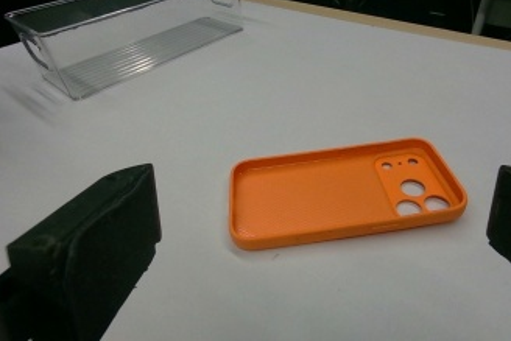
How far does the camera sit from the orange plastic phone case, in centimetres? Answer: 24 cm
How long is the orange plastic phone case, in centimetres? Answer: 15 cm
